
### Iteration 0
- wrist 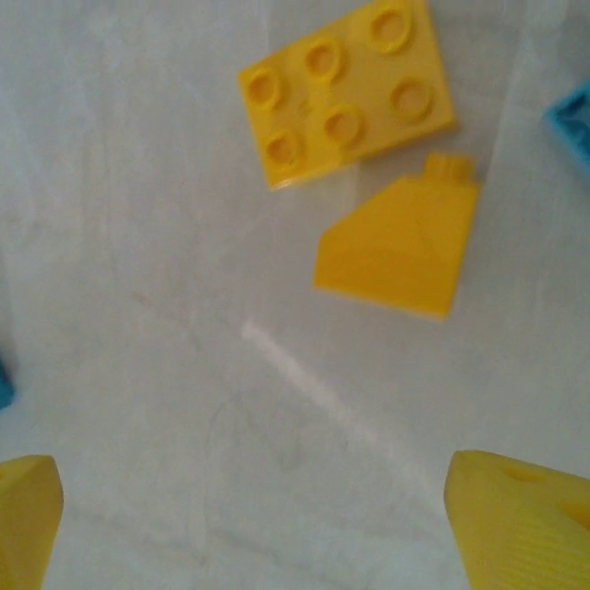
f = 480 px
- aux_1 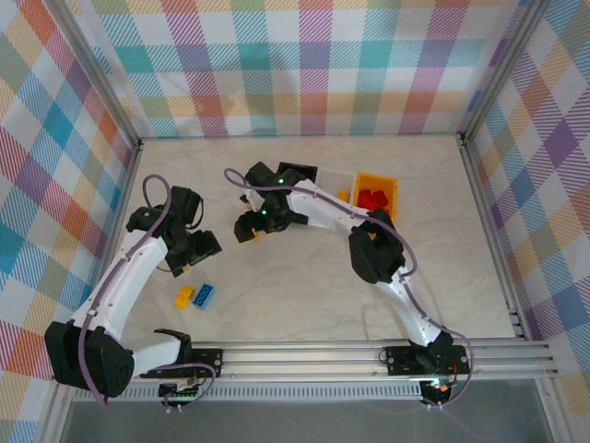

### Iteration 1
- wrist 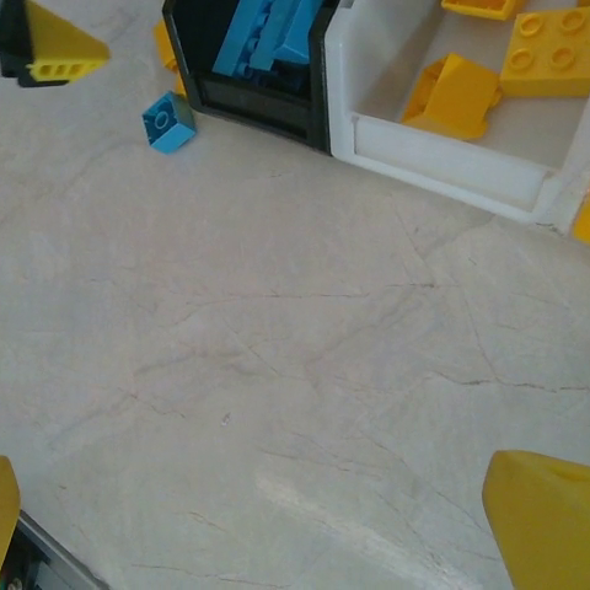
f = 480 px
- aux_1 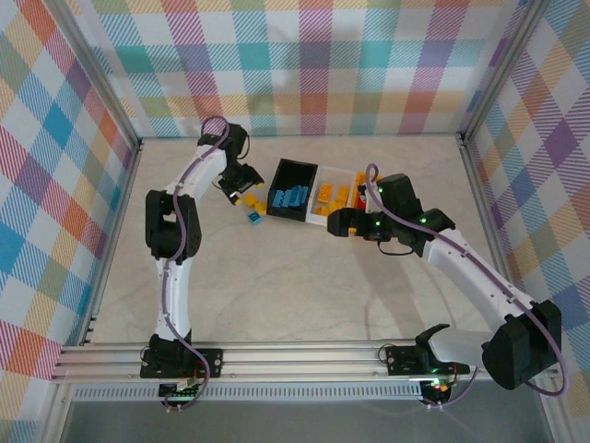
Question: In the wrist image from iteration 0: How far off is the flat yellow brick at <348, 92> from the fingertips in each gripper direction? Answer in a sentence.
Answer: Move 0.023 m to the right, 0.066 m up and 0.055 m forward.

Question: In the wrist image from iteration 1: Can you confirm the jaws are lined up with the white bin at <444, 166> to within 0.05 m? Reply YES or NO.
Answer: NO

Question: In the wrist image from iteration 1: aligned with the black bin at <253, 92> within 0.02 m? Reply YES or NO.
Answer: NO

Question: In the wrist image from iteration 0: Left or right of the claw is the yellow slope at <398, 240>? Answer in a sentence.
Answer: That's right.

